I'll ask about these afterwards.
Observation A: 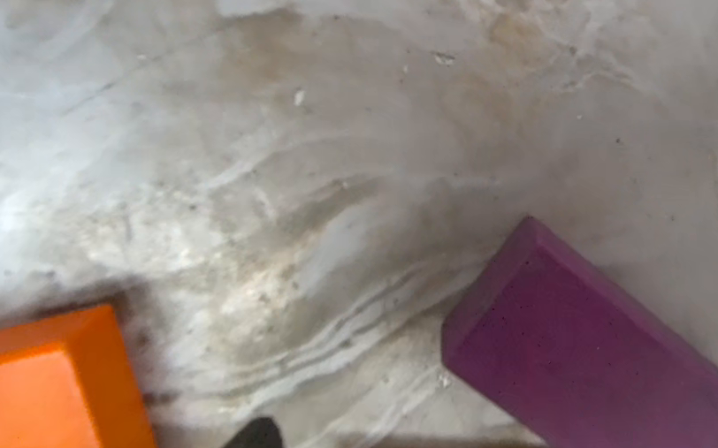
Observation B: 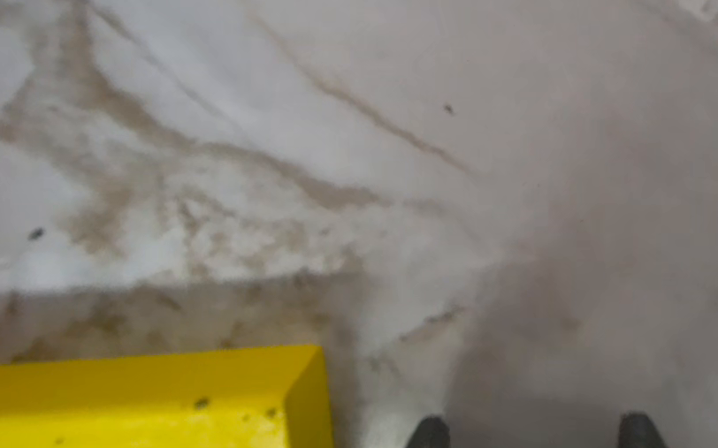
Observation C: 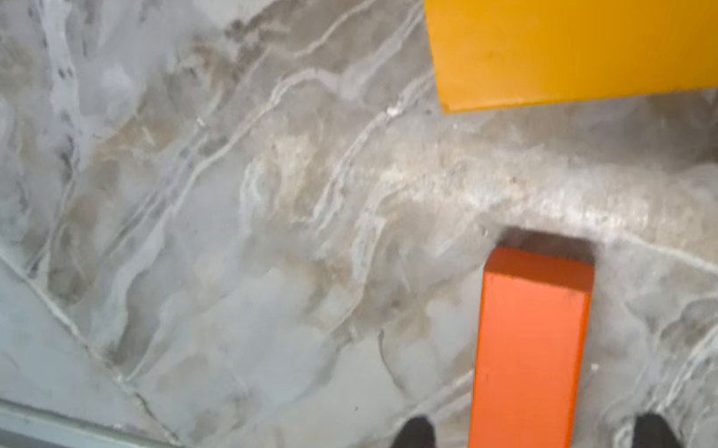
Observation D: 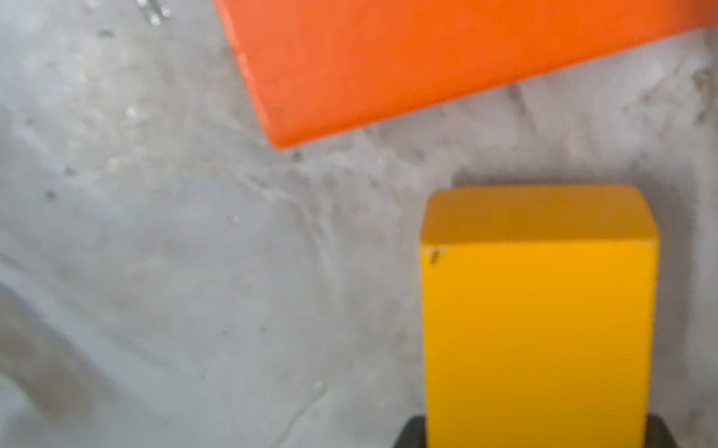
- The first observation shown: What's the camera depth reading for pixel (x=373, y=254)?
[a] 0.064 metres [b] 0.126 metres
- [b]
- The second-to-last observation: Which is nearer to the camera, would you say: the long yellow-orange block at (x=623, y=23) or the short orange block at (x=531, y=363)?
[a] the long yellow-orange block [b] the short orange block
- [a]
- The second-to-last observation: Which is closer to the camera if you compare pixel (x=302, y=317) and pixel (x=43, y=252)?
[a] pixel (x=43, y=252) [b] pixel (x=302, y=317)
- [b]
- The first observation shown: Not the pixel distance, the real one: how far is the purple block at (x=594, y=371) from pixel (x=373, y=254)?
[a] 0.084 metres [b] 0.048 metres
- [b]
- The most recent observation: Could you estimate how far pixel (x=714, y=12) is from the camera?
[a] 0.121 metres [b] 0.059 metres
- [b]
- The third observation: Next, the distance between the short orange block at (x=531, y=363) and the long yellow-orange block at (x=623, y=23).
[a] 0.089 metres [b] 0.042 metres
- [a]
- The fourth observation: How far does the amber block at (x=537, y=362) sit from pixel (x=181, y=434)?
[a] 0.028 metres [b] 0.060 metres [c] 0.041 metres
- [b]
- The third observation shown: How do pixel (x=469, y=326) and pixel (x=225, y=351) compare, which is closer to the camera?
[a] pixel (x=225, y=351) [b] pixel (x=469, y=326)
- [b]
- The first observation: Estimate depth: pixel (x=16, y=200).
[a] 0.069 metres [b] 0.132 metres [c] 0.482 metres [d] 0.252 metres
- [b]
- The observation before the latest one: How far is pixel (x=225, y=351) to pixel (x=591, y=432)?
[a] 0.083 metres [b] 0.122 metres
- [b]
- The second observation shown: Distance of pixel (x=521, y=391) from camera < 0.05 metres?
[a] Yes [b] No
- [b]
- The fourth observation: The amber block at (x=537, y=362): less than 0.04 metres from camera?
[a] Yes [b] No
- [b]
